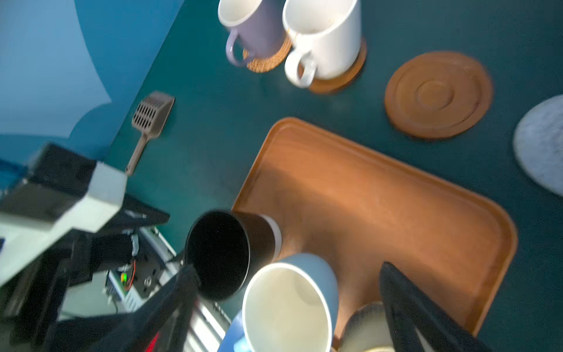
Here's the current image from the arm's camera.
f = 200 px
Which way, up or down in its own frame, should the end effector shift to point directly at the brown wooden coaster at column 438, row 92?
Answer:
up
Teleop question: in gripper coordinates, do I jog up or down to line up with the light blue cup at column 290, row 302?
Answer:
down
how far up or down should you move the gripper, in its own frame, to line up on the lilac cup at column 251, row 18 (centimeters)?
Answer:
13 up
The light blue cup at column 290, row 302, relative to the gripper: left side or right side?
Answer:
right
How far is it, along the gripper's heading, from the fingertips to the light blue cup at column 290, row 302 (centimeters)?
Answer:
8
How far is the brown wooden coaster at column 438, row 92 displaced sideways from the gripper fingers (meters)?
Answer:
0.20 to the right
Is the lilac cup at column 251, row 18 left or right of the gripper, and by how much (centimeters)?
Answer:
4 to the left
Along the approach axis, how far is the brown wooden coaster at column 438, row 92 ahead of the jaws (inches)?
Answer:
8
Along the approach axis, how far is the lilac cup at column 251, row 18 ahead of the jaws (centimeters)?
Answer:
29
